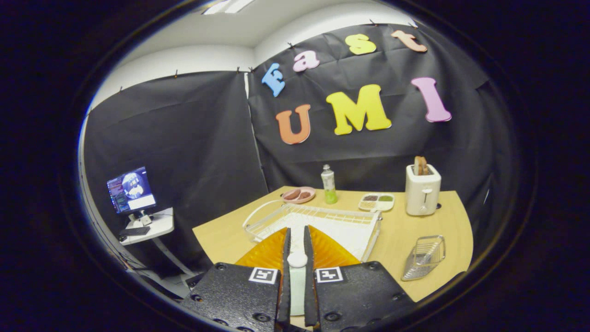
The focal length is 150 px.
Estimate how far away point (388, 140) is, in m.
0.68
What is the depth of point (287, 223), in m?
0.56
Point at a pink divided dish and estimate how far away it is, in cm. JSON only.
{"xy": [298, 195], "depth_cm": 88.2}
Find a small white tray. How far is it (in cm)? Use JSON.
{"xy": [376, 201], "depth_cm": 61.3}
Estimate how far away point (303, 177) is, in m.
1.09
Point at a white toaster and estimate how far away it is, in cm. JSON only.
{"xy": [422, 189], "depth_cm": 36.5}
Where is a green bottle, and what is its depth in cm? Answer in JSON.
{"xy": [328, 184], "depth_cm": 68.9}
